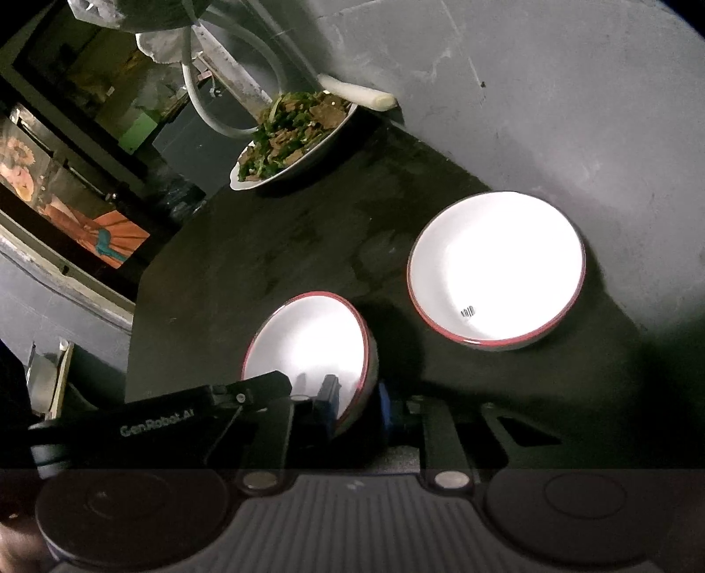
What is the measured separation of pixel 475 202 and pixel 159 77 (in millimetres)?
2067

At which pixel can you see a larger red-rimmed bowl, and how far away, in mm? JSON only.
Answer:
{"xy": [497, 265], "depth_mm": 156}

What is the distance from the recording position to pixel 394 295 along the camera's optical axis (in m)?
0.21

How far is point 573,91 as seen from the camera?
78 millimetres

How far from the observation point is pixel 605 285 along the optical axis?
0.14m

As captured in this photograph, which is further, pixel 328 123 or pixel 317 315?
pixel 328 123

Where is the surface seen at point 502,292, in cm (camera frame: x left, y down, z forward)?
(-6.9, -0.6, 14.5)

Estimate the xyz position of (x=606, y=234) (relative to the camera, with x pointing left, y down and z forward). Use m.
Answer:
(-0.116, -0.033, 0.117)

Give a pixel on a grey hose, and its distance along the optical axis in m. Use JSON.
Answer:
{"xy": [200, 107], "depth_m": 0.465}

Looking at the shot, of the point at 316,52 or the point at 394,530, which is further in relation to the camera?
the point at 316,52

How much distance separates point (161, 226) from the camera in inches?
56.57

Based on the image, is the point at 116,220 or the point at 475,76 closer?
the point at 475,76

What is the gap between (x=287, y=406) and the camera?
90 millimetres

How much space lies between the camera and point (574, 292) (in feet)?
0.38

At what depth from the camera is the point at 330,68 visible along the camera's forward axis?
0.36 metres

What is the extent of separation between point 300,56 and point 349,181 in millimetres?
374

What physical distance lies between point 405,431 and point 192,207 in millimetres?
1801

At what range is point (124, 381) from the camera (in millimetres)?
1004

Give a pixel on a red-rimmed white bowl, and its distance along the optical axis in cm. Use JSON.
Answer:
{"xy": [309, 344], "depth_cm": 18.7}

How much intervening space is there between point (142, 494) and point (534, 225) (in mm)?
179
